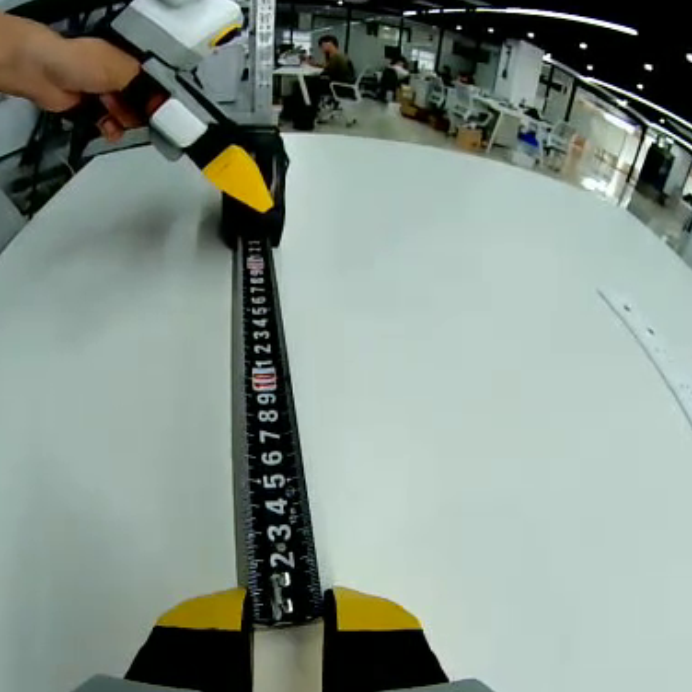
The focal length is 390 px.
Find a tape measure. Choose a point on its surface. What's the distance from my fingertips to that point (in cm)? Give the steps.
Where the fingertips would meet: at (302, 575), depth: about 12.5 cm
Tape measure: at (282, 582), depth: about 10.9 cm
Ahead = object depth - fingertip depth = 10.9 - 12.5 = -1.6 cm
Right of the fingertips: about -0.7 cm
Down from the fingertips: about -0.5 cm
Straight-line distance = sqrt(ahead^2 + right^2 + down^2) = sqrt((-1.6)^2 + (-0.7)^2 + (-0.5)^2) = 1.8 cm
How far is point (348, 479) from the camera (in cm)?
15.3
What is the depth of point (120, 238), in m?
0.284
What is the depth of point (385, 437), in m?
0.166
